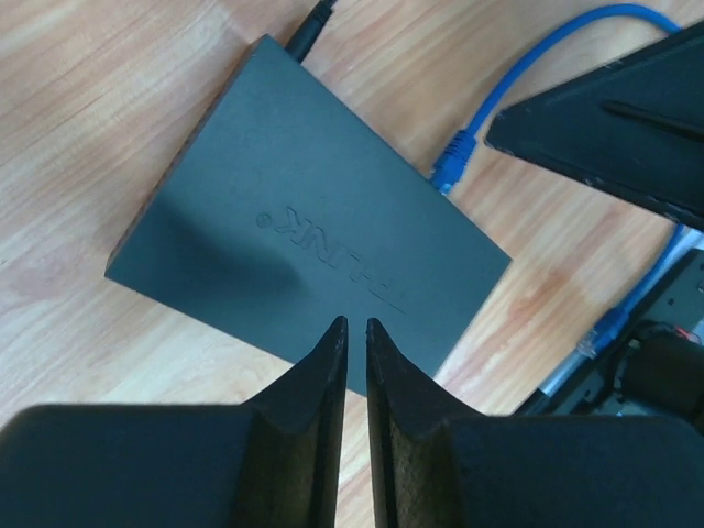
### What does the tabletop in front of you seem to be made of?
It seems to be made of wood, or something with a wood-grain finish.

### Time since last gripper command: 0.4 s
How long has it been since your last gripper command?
It has been 0.4 s since my last gripper command.

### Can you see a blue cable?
Yes, a blue cable is in view.

### The switch at (298, 165) — depth?
It's roughly 6 inches from the lens.

### I need to know: is pixel (246, 307) nearer the camera than pixel (660, 369) is? (Y/N)
Y

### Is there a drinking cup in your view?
No, there is no drinking cup in view.

### quick q: pixel (355, 410) under 15 inches from the cam? (Y/N)
Y

